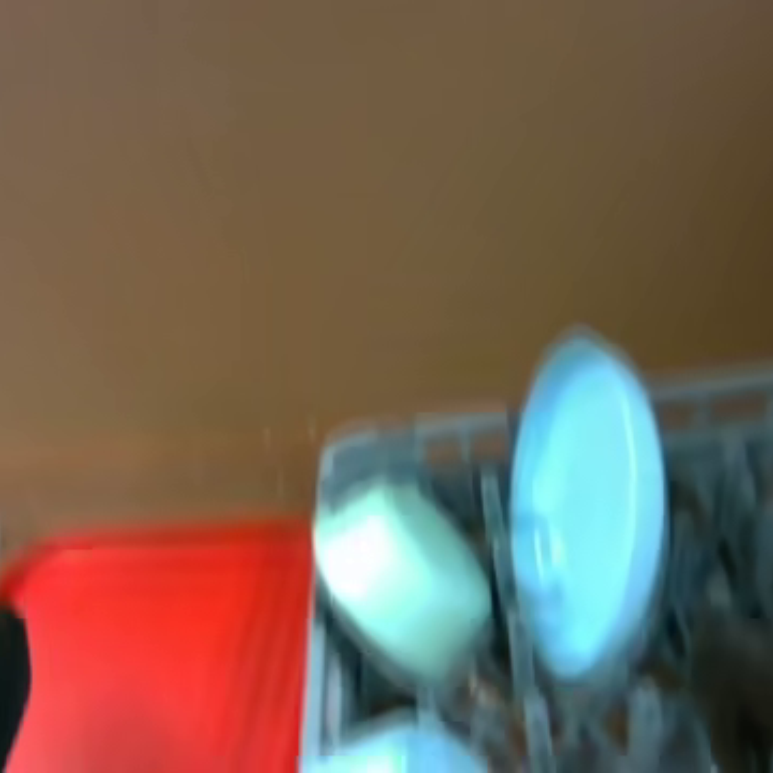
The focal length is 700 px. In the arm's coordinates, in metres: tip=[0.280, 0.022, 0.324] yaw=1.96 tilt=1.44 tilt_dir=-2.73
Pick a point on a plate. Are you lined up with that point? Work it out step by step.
Plate: at (587, 527)
Going straight down, the gripper lands: below the image
Error right in the image ≈ 0.094 m
Error up in the image ≈ 0.247 m
Image right, in the arm's axes = (cos(yaw), sin(yaw)) = (cos(1.96), sin(1.96)) = (-0.379, 0.925)
Image up, in the arm's axes = (-sin(yaw), cos(yaw)) = (-0.925, -0.379)
Move = error right × image right + error up × image up = 0.094 × (-0.379, 0.925) + 0.247 × (-0.925, -0.379) = (-0.264, -0.007) m
Goal = tip + move = (0.280, 0.022) + (-0.264, -0.007) = (0.016, 0.015) m
Distance to move = √((-0.264)² + (-0.007)²) = 0.264 m
Lined up (within 0.02 m)? 0.264 ≥ 0.02, so no
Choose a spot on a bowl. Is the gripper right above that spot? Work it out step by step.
Bowl: at (400, 570)
Going straight down, the gripper lands: below the image
Error right in the image ≈ -0.016 m
Error up in the image ≈ 0.202 m
Image right, in the arm's axes = (cos(yaw), sin(yaw)) = (cos(1.96), sin(1.96)) = (-0.379, 0.925)
Image up, in the arm's axes = (-sin(yaw), cos(yaw)) = (-0.925, -0.379)
Move = error right × image right + error up × image up = -0.016 × (-0.379, 0.925) + 0.202 × (-0.925, -0.379) = (-0.181, -0.091) m
Goal = tip + move = (0.280, 0.022) + (-0.181, -0.091) = (0.099, -0.069) m
Distance to move = √((-0.181)² + (-0.091)²) = 0.203 m
Lined up (within 0.02 m)? 0.203 ≥ 0.02, so no
